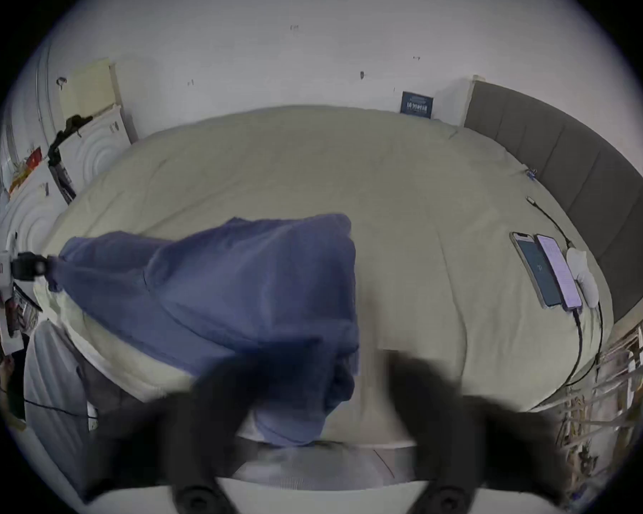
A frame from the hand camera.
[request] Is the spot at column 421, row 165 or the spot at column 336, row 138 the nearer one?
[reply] the spot at column 421, row 165
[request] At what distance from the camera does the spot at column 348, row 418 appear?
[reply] approx. 5.1 inches
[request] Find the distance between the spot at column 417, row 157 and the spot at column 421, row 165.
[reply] approx. 1.5 inches
